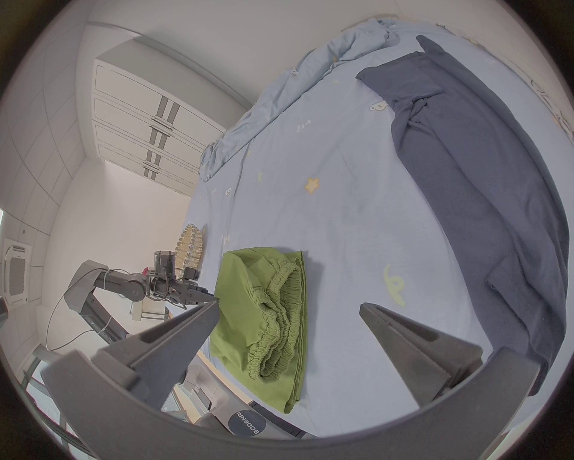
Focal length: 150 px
Query: Going by depth from the camera, is the spot at pixel (x=223, y=137) the nearer one relative to the spot at pixel (x=392, y=126)? Yes or no?
Result: no
Query: Any idea how far the spot at pixel (x=223, y=137) is from the spot at pixel (x=300, y=341)? Give it in cm. Digits only.
Result: 127.5
Query: Find the distance between the spot at pixel (x=210, y=116) and the camera. Give it in cm. Digits only.
Result: 106.7
Query: Is the spot at pixel (x=252, y=270) in excess of 10 centimeters from the lens? Yes or no?
Result: yes
Query: Tell me: the spot at pixel (x=258, y=206) or the spot at pixel (x=237, y=91), which is nearer the camera?
Result: spot at pixel (x=258, y=206)
Query: Can you measure the spot at pixel (x=252, y=270) to the spot at pixel (x=392, y=126)? Give it in cm. Digits only.
Result: 35.6
